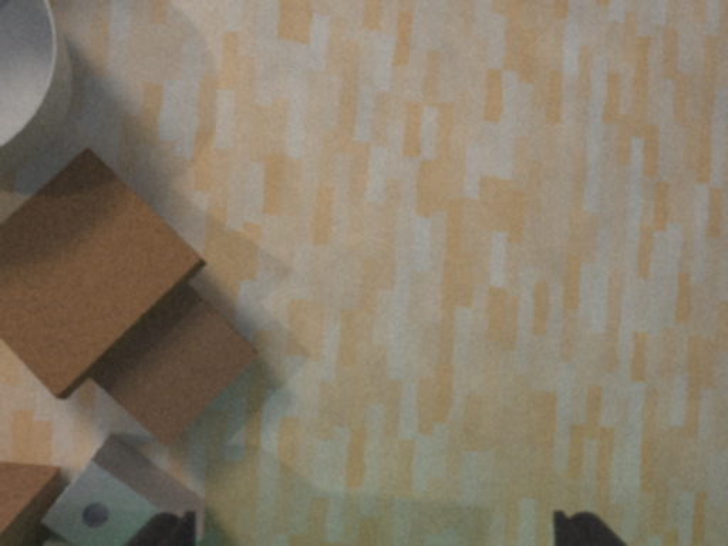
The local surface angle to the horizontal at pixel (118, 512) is 0°.
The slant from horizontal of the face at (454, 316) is 0°.
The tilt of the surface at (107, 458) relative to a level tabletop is 90°.
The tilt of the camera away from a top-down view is 12°.
